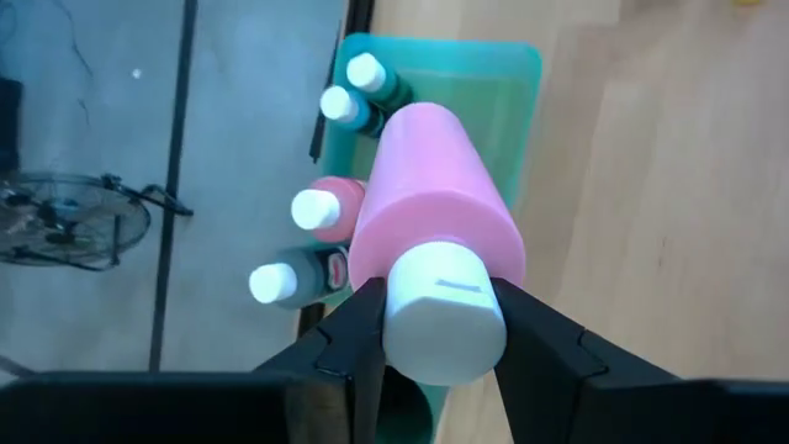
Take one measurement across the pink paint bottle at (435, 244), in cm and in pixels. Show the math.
True span ≈ 4.8 cm
Endpoints: (351, 286), (507, 209)
Apparent span = √((507 - 351)² + (286 - 209)²) = 174 px
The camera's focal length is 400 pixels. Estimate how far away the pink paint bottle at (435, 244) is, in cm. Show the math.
Depth = focal length × true span / apparent span = 400 × 4.8 / 174 = 11.0 cm
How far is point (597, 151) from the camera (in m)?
0.36
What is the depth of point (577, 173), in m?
0.36
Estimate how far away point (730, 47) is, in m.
0.32
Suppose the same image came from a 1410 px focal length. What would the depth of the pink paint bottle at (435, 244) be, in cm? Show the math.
Depth = focal length × true span / apparent span = 1410 × 4.8 / 174 = 38.9 cm
